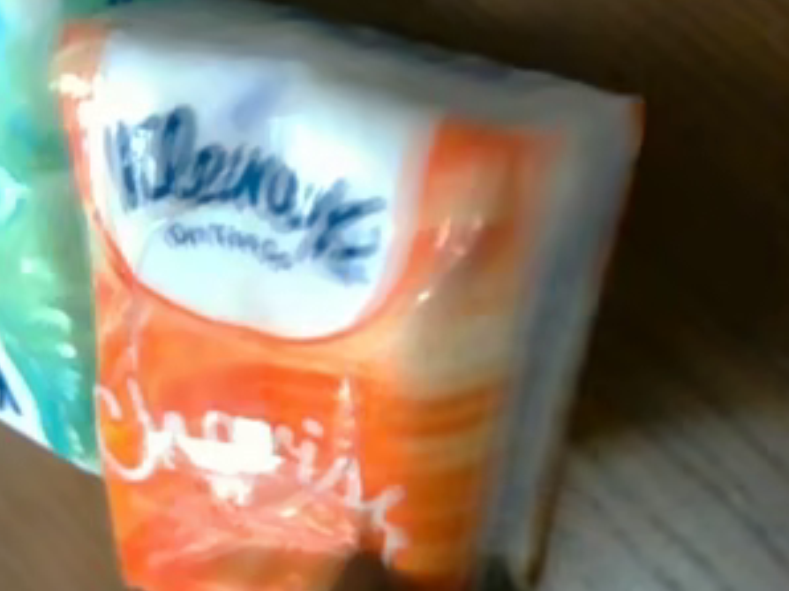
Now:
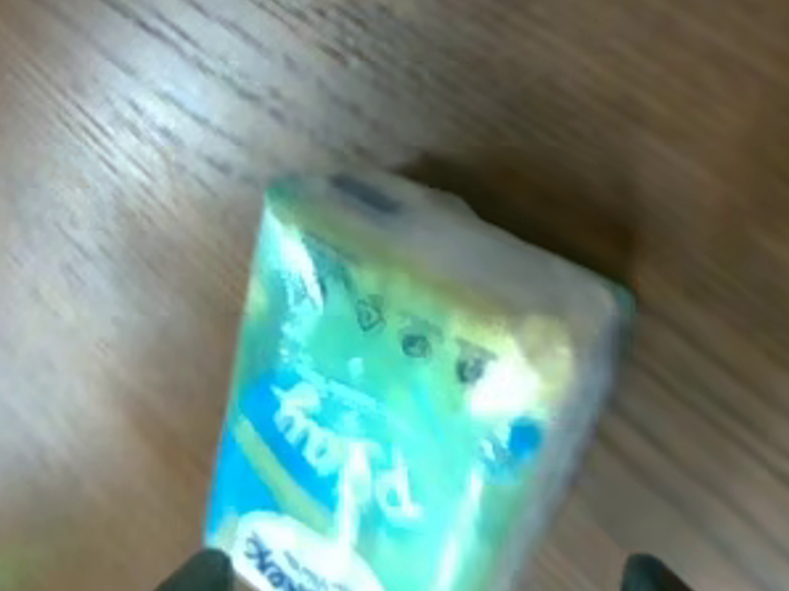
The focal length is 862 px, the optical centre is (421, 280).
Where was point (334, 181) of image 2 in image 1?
hidden
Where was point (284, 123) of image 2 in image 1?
hidden
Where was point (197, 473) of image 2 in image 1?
hidden
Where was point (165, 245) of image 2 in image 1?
hidden
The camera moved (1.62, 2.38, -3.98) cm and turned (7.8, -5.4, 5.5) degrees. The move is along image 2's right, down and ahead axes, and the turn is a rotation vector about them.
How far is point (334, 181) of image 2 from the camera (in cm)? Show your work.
Same point in image 1: hidden, so can't triangulate
Estimated depth ≈ 13.1 cm
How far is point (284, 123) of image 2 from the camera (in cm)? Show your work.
Same point in image 1: hidden, so can't triangulate
Estimated depth ≈ 15.5 cm
